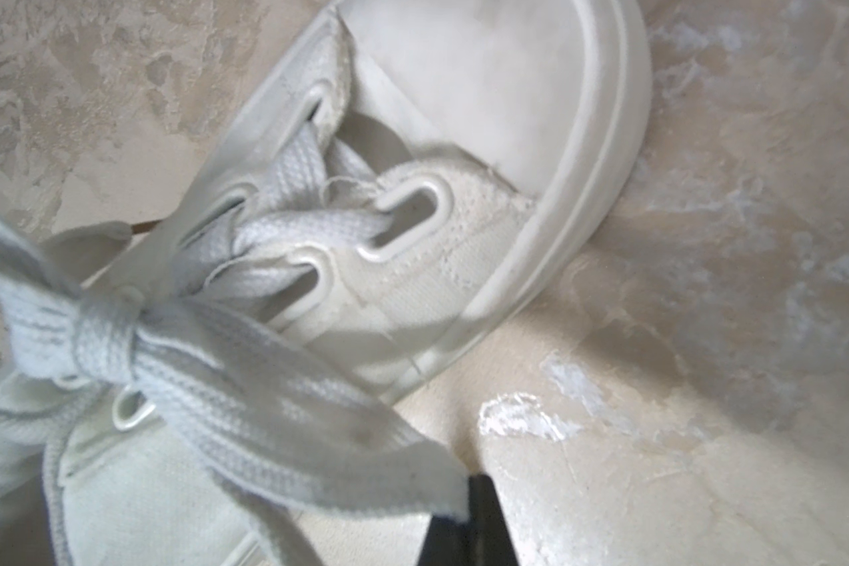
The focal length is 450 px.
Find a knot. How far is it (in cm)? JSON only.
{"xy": [102, 339], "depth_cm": 8.5}
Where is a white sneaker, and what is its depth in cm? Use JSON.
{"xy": [417, 170], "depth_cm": 9.6}
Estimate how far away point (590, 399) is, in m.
0.139
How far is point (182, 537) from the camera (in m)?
0.100
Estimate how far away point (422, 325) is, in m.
0.102
